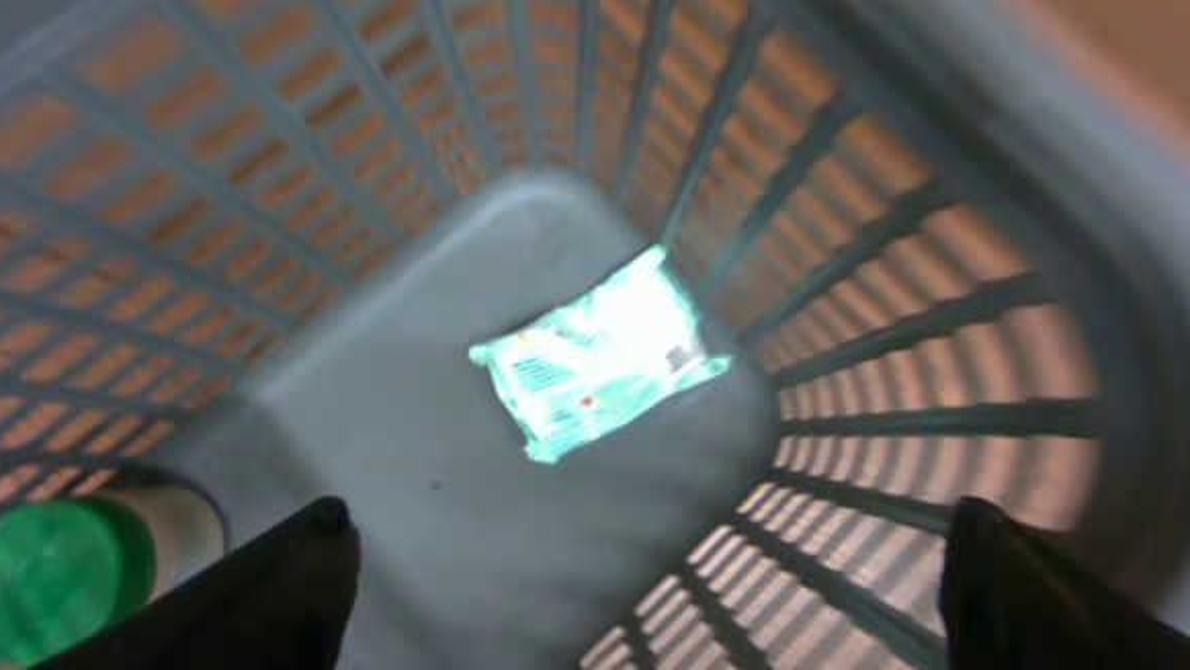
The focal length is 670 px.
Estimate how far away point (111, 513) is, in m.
0.284
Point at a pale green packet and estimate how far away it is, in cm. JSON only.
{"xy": [609, 353], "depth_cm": 36.9}
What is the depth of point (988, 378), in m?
0.198
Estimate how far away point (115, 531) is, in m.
0.278
